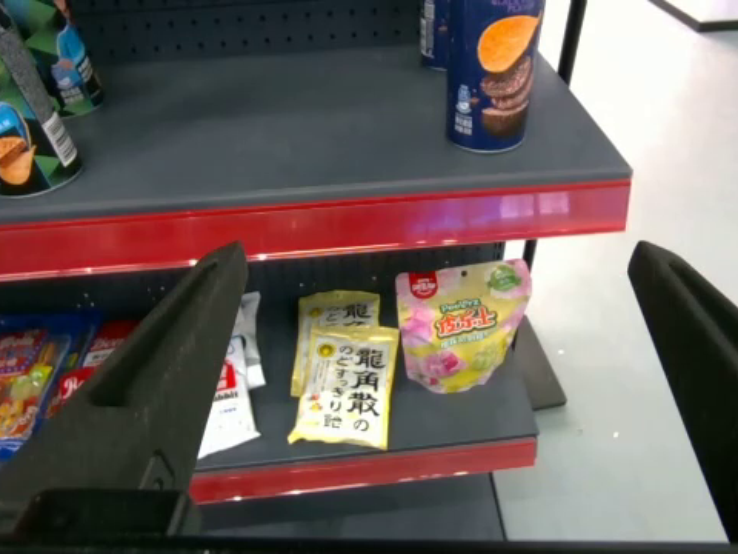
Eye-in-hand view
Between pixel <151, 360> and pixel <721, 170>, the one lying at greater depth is pixel <721, 170>.
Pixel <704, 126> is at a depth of 214.4 centimeters.
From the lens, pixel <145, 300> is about 83.9 centimeters away.
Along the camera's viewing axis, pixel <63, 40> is 44.7 centimeters out.
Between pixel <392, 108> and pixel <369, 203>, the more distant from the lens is pixel <392, 108>.
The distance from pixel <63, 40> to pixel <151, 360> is 47.5 centimeters.
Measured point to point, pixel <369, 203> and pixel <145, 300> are 60.4 centimeters apart.
